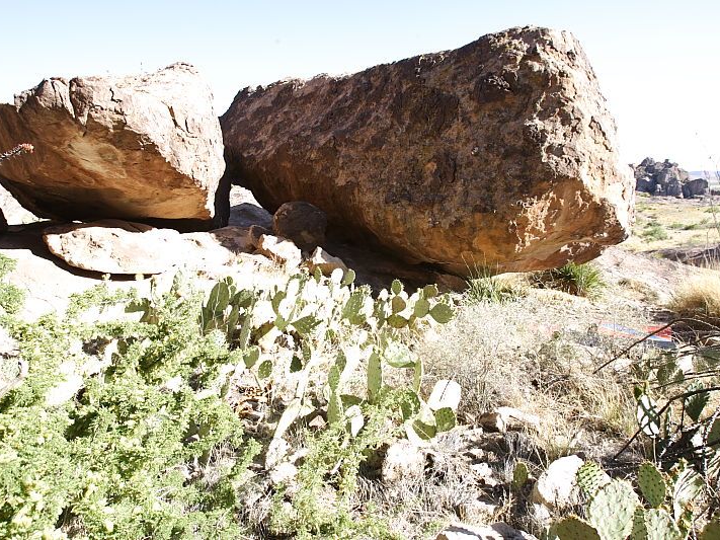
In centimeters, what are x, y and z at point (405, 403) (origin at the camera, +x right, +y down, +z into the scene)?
(21, 61, 236)

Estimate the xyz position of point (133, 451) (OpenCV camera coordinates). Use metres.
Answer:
(-0.75, 0.60, 1.67)

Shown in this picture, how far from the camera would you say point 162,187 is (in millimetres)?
4295

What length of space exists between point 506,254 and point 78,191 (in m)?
3.83

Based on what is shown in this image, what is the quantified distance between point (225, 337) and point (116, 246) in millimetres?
1814

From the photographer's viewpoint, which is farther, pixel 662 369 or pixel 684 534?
pixel 662 369

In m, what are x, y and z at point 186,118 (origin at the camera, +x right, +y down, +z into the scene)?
(-1.46, -1.28, 4.31)

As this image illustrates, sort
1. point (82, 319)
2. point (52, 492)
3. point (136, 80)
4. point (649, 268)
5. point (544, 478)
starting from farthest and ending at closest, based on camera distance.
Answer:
point (649, 268) → point (136, 80) → point (82, 319) → point (544, 478) → point (52, 492)

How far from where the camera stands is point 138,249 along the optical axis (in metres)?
4.33

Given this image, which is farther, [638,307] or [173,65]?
[638,307]

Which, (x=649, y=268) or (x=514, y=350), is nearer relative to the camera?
(x=514, y=350)

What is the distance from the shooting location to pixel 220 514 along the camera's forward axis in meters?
1.79

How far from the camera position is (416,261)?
225 inches

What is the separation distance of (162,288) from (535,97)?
11.3ft

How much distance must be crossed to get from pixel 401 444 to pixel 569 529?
1.02m

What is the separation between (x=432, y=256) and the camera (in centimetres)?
529

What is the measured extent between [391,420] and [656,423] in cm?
121

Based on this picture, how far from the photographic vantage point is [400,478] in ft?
7.42

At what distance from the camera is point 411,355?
273cm

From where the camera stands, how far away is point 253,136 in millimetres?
6258

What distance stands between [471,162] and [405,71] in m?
1.25

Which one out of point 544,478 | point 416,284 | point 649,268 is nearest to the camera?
point 544,478

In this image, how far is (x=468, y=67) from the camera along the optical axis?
4.84 meters
